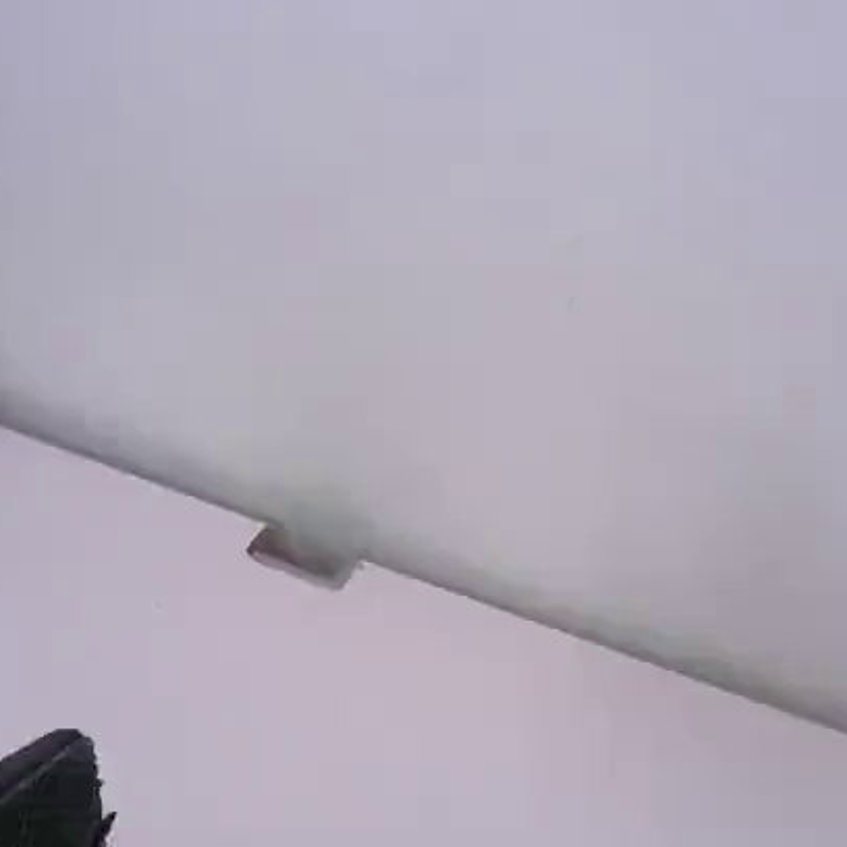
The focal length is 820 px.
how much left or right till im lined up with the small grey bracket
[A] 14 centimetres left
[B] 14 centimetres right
A

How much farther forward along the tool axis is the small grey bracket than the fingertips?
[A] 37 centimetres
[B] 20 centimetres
A

